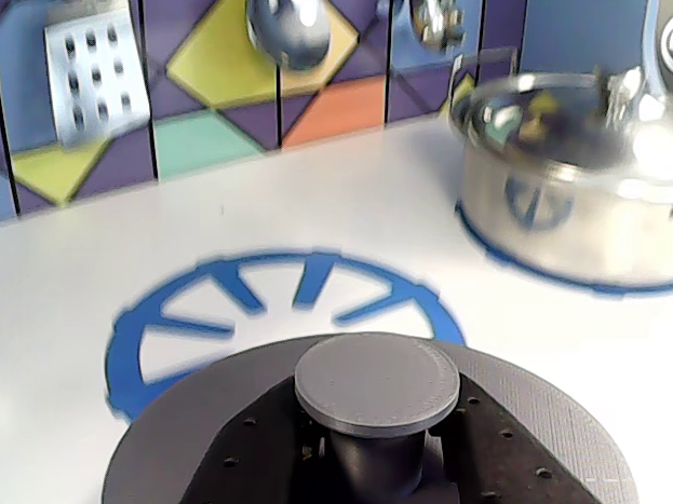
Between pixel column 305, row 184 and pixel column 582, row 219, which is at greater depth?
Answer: Pixel column 305, row 184
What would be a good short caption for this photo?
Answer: A metal pot and a round grey object on a white play-kitchen stove with a colourful tiled backsplash.
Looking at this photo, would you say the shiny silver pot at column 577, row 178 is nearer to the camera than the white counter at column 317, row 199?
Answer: Yes
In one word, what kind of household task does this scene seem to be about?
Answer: Cooking
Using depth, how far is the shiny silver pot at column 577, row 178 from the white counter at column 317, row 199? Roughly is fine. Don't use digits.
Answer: Four inches
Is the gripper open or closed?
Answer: The gripper looks closed around a grey round-topped knob.
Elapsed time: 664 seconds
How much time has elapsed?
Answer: The elapsed time is 664 seconds.
